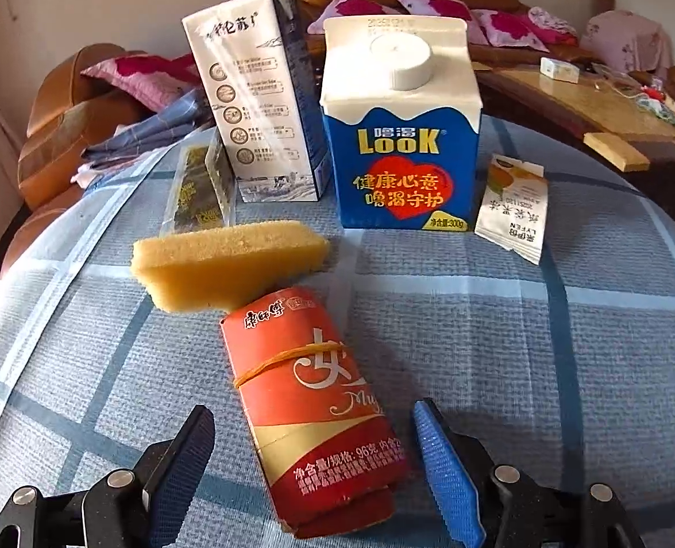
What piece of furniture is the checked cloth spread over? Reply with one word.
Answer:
Table
What's the range from the camera to the grey checked tablecloth located at (572,354)?
Answer:
About 4.9 in.
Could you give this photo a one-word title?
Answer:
Tabletop
Ranking the red rolled snack wrapper located at (319,406) and the spot at pixel (479,276) by distance from the camera, which comes out farther?
Answer:
The spot at pixel (479,276) is the more distant one.
For the yellow sponge located at (227,262) and the white carton located at (256,96), which is farther from the camera?
Answer:
The white carton is the more distant one.
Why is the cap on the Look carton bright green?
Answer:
The cap on the Look carton is actually white, not green.
The blue Look carton located at (400,130) — depth?
Answer:
Estimated at 6.0 in.
